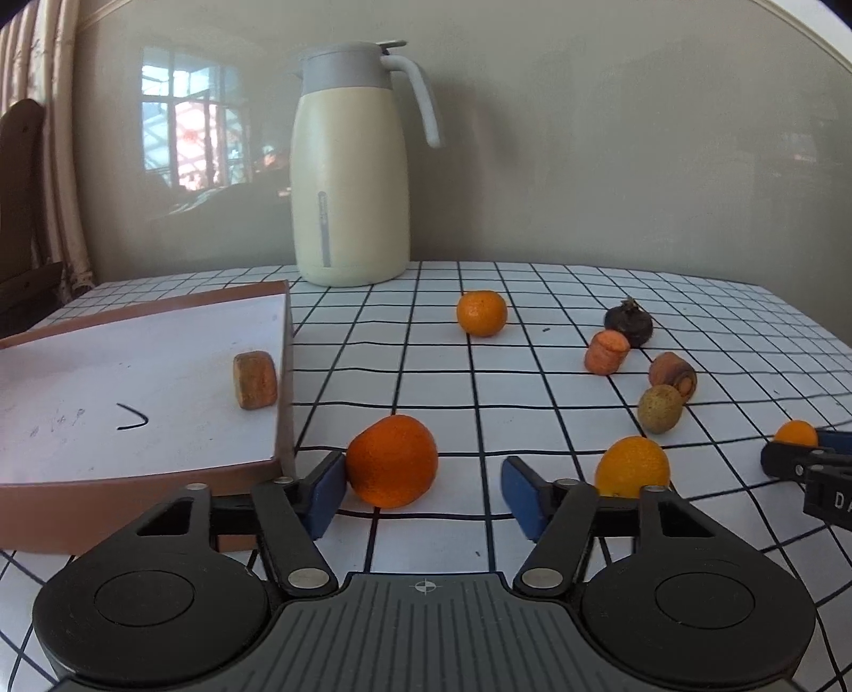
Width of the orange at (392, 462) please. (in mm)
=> 38 millimetres
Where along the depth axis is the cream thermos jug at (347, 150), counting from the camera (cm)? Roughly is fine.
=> 35 centimetres
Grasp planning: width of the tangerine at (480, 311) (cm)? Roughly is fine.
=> 4 centimetres
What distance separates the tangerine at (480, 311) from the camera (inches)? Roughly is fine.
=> 12 inches
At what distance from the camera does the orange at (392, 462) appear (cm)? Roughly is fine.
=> 15 centimetres
